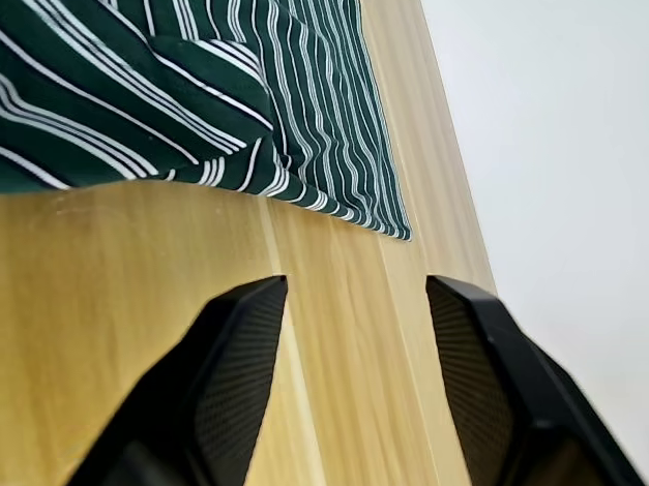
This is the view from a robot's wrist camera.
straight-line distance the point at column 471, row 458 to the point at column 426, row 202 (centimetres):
40
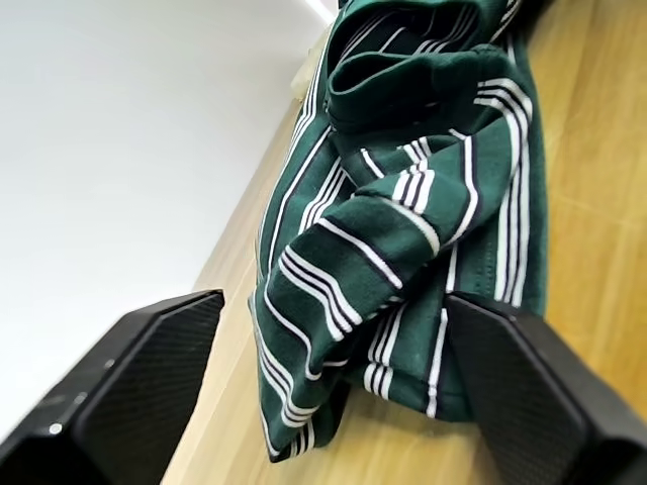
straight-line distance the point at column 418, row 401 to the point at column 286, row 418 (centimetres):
5
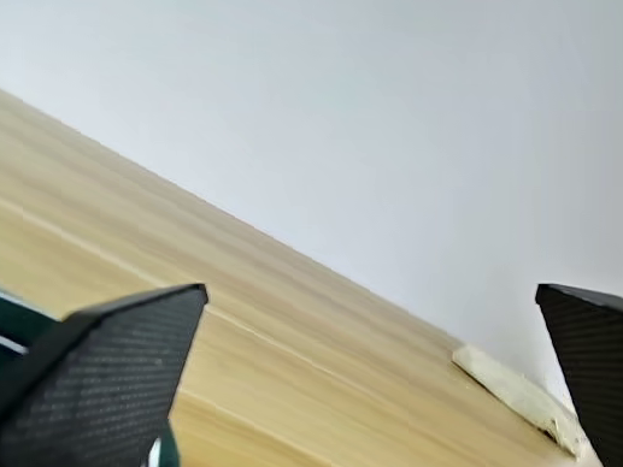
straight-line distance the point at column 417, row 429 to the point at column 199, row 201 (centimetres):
50
